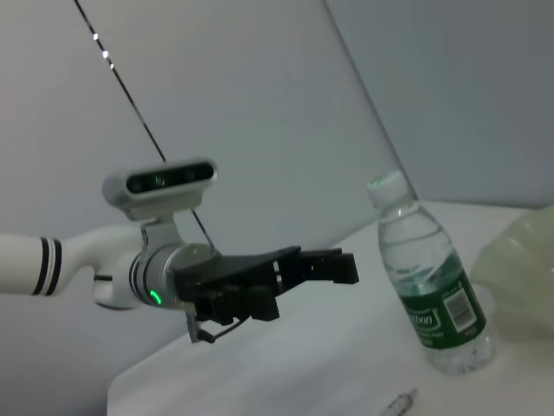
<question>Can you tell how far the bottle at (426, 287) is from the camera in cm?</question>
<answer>42.2 centimeters.</answer>
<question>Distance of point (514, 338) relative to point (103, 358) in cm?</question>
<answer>60.7 centimeters.</answer>
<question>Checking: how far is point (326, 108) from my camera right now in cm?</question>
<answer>87.9 centimeters.</answer>
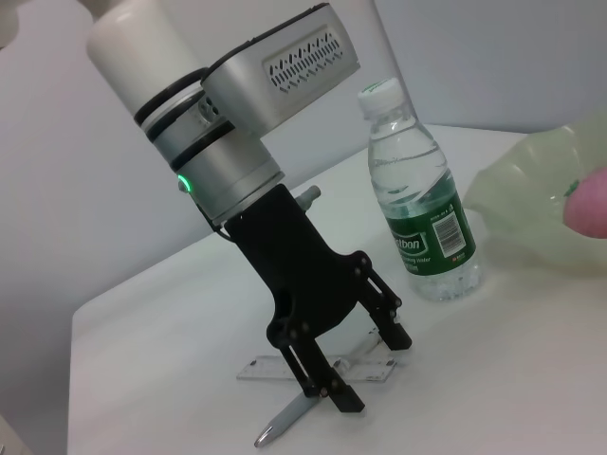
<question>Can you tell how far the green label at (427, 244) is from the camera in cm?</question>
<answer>43.6 centimeters.</answer>
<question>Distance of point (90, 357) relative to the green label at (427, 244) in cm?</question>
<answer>41.7 centimeters.</answer>
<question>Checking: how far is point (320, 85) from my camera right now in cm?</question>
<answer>30.4 centimeters.</answer>
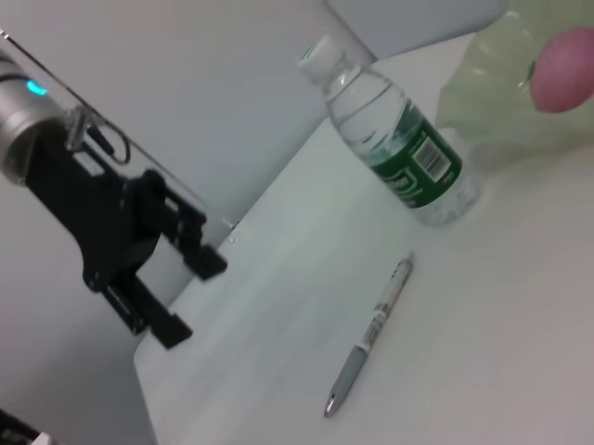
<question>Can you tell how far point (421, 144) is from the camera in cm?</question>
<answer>43.0 centimeters.</answer>
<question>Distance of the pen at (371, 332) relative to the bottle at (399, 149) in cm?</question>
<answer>14.2 centimeters.</answer>
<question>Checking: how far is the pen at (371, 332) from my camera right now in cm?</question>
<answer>43.2 centimeters.</answer>
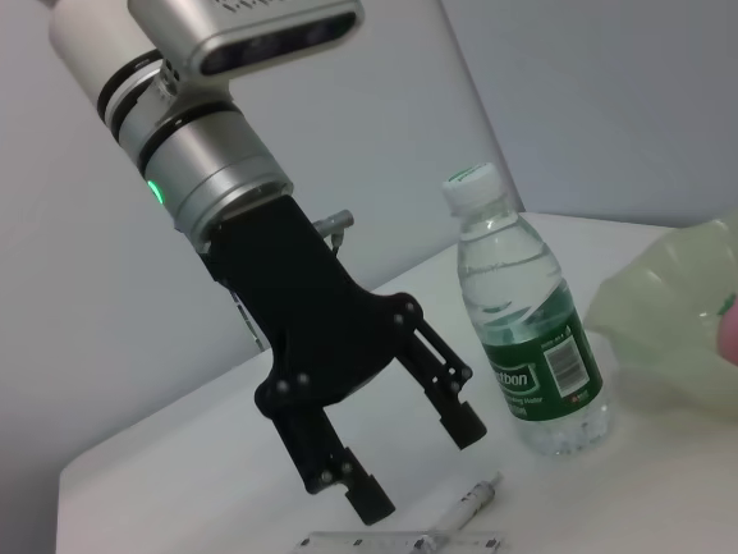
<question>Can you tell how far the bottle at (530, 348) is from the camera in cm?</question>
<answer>43.5 centimeters.</answer>
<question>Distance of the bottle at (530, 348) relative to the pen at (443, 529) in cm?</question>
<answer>11.2 centimeters.</answer>
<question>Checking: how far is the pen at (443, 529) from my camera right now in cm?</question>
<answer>43.4 centimeters.</answer>
